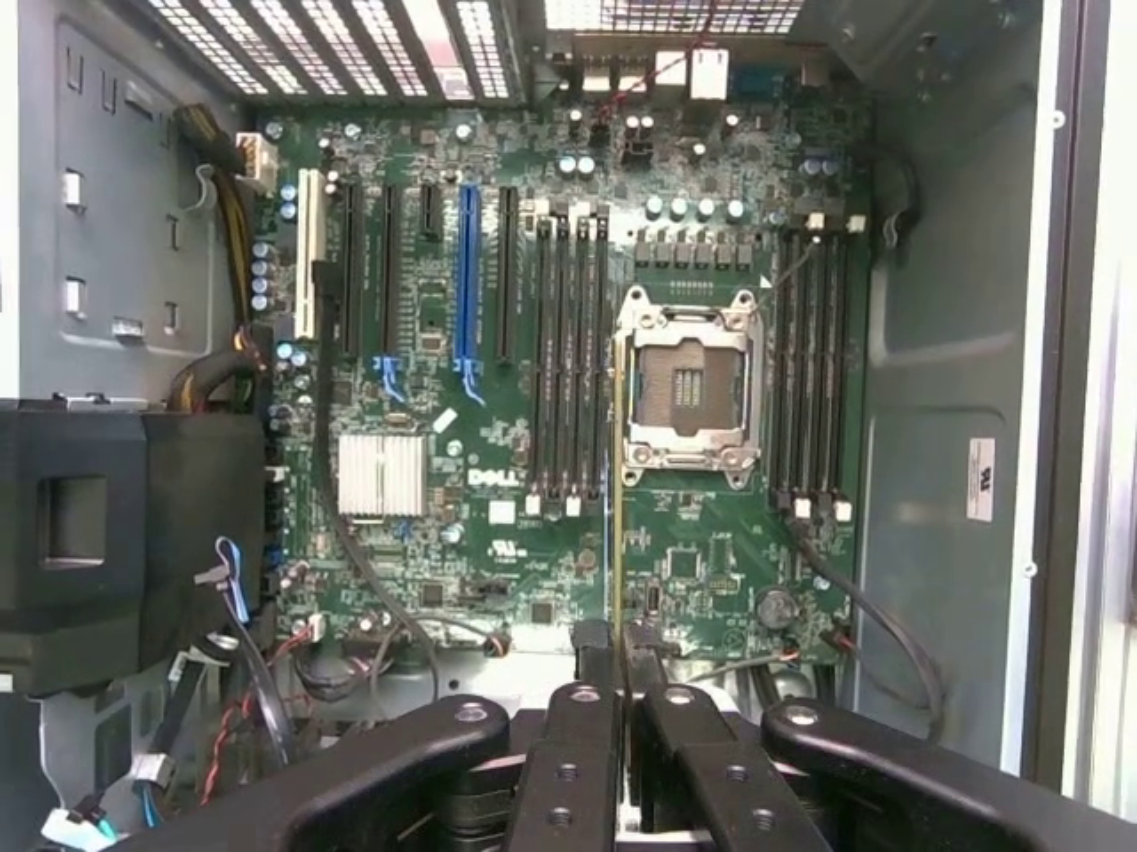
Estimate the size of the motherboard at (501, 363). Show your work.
Actual span ≈ 30.6 cm
Edges: (276, 359), (862, 370)
Span in the image = √((862 − 276)² + (370 − 359)²) = 586 px
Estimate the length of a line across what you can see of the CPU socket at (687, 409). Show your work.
Actual span ≈ 8.4 cm
Edges: (685, 469), (691, 306)
Span in the image = √((691 − 685)² + (469 − 306)²) = 163 px
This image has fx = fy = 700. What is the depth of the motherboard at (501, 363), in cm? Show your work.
Depth = focal length × actual span ÷ span in the image = 700 × 30.6 ÷ 586 = 36.6 cm
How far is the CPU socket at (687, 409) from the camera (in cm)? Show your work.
Depth = focal length × actual span ÷ span in the image = 700 × 8.4 ÷ 163 = 36.1 cm
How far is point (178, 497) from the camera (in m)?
0.277
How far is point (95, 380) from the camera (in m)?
0.264
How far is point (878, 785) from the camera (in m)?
0.089
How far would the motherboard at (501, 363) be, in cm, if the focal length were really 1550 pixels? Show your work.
Depth = focal length × actual span ÷ span in the image = 1550 × 30.6 ÷ 586 = 80.9 cm
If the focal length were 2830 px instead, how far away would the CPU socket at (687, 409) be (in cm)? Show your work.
Depth = focal length × actual span ÷ span in the image = 2830 × 8.4 ÷ 163 = 145.8 cm
